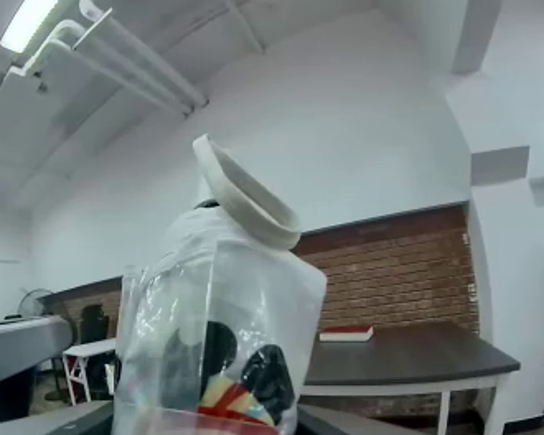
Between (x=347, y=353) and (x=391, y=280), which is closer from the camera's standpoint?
(x=347, y=353)

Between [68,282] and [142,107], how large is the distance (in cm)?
249.6

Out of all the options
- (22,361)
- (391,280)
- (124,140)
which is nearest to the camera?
(22,361)

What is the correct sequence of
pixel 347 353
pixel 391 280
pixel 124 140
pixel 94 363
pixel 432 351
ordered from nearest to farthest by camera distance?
pixel 432 351
pixel 347 353
pixel 391 280
pixel 94 363
pixel 124 140

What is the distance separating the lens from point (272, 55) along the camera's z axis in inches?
83.90

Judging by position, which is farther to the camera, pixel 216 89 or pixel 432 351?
pixel 216 89

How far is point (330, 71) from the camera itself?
1.910 metres

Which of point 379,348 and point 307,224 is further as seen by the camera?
point 307,224

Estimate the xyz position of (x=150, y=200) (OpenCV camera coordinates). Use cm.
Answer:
(-115.8, -21.0, 227.4)

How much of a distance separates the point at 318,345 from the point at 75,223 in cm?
335.1

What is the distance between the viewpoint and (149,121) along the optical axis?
2.518m

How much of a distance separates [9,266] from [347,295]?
199.88 inches

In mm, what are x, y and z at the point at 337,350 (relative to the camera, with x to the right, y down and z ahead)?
(336, 607, 1091)

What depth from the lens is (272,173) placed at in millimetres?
1890

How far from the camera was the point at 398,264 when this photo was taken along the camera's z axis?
1605 millimetres

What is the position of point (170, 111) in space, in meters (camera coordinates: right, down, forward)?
(-0.903, -1.052, 2.252)

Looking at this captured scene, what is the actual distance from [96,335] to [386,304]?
2.764 metres

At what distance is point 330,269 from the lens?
1736 mm

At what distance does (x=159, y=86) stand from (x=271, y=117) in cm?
101.0

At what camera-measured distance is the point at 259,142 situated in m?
1.986

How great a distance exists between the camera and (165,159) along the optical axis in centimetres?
231.2

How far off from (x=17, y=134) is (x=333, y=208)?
3361 mm

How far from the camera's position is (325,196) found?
5.654 ft
